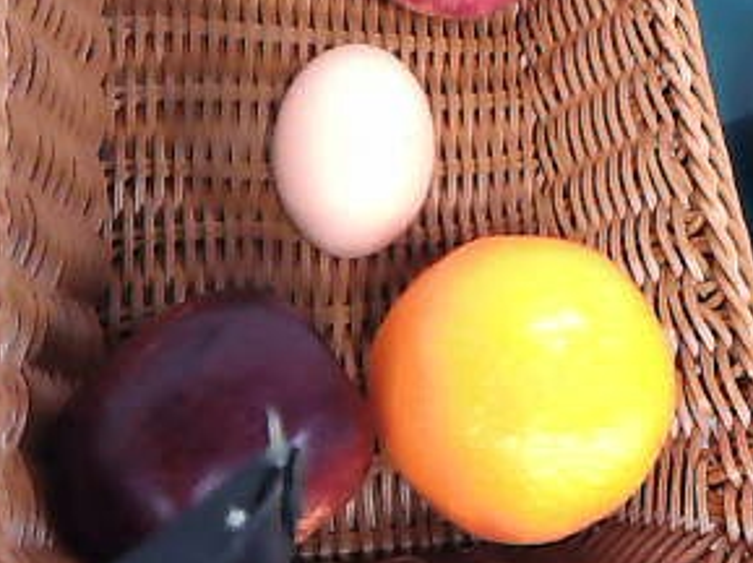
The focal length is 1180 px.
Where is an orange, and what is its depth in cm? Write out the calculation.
Position in the image: (525, 381)
Edges: (418, 277), (631, 491)
Size in the image = √((631 - 418)² + (491 - 277)²) = 302 px
True size ≈ 7.4 cm
Depth = focal length · true size / size in the image = 1180 · 7.4 / 302 = 28.9 cm
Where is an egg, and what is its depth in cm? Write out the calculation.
Position in the image: (350, 131)
Edges: (353, 45), (353, 256)
Size in the image = 256 - 45 = 211 px
True size ≈ 5.8 cm
Depth = focal length · true size / size in the image = 1180 · 5.8 / 211 = 32.4 cm
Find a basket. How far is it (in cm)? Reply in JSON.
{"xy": [118, 61], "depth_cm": 33.8}
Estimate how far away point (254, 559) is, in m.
0.11
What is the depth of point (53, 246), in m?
0.28
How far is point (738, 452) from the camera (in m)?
0.31
